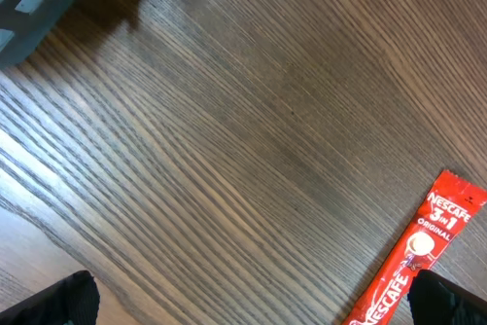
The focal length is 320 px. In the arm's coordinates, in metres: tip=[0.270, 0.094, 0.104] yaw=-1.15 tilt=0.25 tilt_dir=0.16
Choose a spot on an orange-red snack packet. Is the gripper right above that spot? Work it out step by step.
Orange-red snack packet: pixel (454, 200)
Spot straight below the gripper: (243, 187)
Offset right in the image ≈ 0.145 m
Offset up in the image ≈ -0.008 m
Image right, in the arm's axes = (cos(yaw), sin(yaw)) = (cos(-1.15), sin(-1.15)) = (0.408, -0.913)
Image up, in the arm's axes = (-sin(yaw), cos(yaw)) = (0.913, 0.408)
Move = offset right × image right + offset up × image up = 0.145 × (0.408, -0.913) + (-0.008) × (0.913, 0.408) = (0.052, -0.136) m
Target = tip + move = (0.270, 0.094) + (0.052, -0.136) = (0.322, -0.042) m
Distance to move = √(0.052² + (-0.136)²) = 0.146 m
Lined up (within 0.02 m)? 0.146 ≥ 0.02, so no
